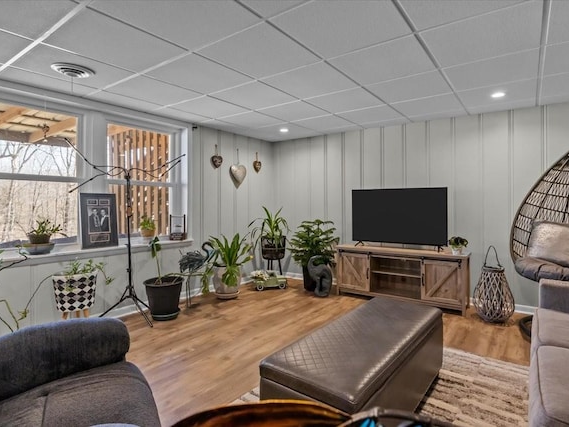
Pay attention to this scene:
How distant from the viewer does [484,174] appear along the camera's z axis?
13.0ft

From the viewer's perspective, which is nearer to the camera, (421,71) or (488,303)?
(421,71)

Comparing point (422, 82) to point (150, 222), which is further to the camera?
point (150, 222)

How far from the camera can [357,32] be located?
83.8 inches

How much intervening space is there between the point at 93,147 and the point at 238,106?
1.62m

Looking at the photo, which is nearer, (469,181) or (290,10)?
(290,10)

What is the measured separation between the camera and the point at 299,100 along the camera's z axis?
3.53 meters

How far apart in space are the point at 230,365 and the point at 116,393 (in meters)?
1.33

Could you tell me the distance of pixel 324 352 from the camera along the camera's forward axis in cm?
172

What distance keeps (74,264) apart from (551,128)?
5.12m

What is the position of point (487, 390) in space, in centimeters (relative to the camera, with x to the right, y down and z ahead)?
(130, 114, 211)

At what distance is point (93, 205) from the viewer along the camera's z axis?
3655 millimetres

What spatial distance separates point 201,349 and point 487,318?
9.16 ft

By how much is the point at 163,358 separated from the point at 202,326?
705mm

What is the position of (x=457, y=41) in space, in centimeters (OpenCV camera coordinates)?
(116, -115, 221)

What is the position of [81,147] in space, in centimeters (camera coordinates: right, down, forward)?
(-215, -70, 366)

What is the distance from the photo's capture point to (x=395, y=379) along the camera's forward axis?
5.35 feet

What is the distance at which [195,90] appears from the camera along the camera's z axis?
127 inches

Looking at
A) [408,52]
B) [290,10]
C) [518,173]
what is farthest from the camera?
[518,173]

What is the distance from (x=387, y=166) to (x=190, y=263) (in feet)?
9.53

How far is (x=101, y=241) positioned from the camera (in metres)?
3.70

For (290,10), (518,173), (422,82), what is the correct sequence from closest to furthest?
(290,10)
(422,82)
(518,173)

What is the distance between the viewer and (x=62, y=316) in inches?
131
